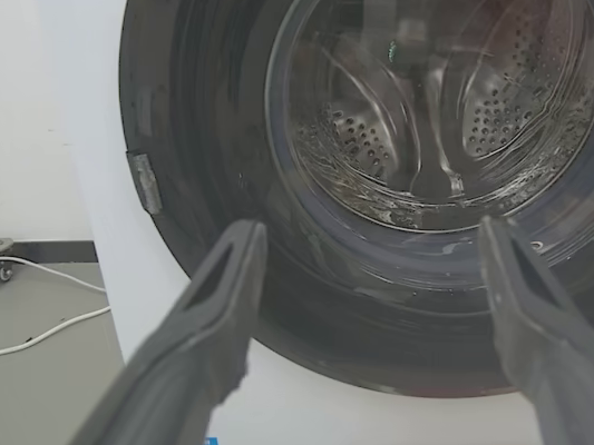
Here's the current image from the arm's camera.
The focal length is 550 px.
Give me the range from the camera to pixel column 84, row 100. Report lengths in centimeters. I'd say 43.5 centimeters.
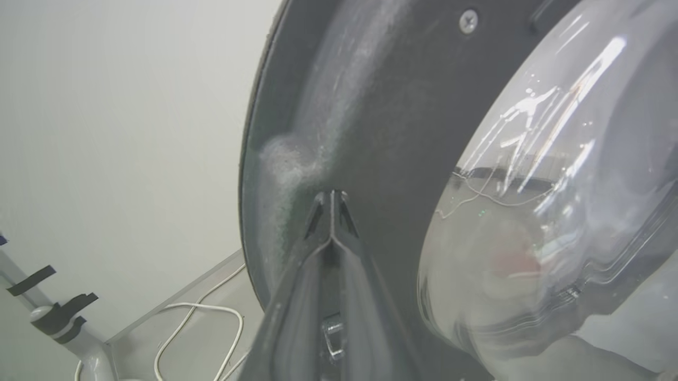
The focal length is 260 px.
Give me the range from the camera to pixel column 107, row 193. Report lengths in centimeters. I'd say 49.5 centimeters.
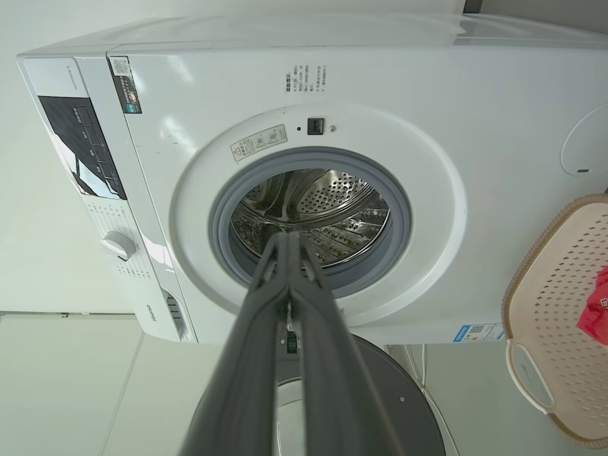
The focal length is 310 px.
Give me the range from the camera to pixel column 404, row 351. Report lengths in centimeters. I'd say 147.0 centimeters.
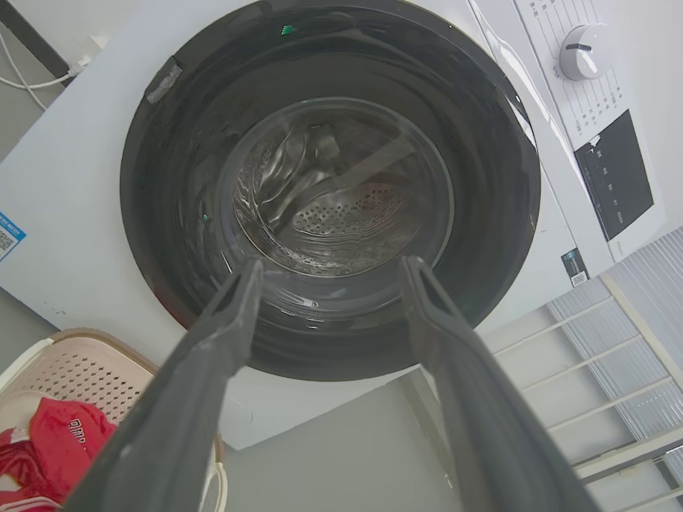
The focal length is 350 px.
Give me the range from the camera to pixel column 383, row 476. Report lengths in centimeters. I'd say 118.6 centimeters.
